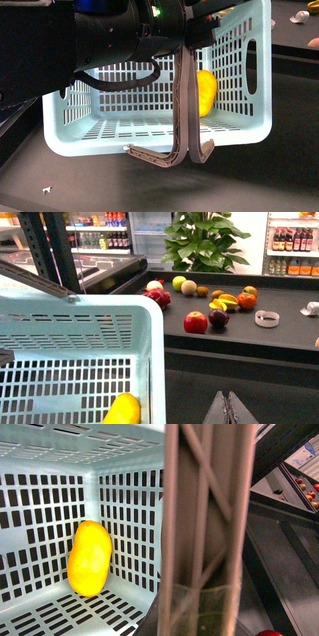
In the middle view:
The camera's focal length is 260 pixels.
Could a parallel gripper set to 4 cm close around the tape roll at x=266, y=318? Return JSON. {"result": false}
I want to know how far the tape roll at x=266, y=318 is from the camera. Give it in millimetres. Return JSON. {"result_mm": 1112}
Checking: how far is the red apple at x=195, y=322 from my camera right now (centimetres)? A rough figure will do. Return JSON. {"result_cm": 100}
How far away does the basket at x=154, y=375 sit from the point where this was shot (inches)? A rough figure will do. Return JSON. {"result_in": 14}
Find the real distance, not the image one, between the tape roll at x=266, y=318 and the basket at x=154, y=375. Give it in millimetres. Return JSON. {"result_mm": 844}
